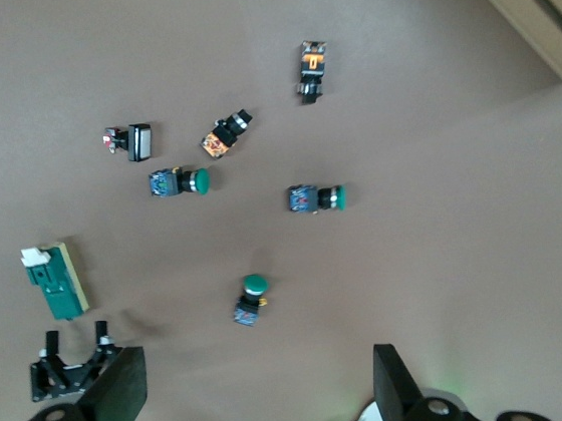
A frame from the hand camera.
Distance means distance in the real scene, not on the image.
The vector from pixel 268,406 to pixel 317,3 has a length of 663mm.
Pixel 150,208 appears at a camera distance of 595mm.
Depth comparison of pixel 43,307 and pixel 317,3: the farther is pixel 43,307.
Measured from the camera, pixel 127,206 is 595mm away.
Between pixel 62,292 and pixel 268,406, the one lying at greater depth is pixel 268,406.
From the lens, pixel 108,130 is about 544mm away.
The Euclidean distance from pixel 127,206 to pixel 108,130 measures 118mm.
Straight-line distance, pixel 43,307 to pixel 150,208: 268mm.
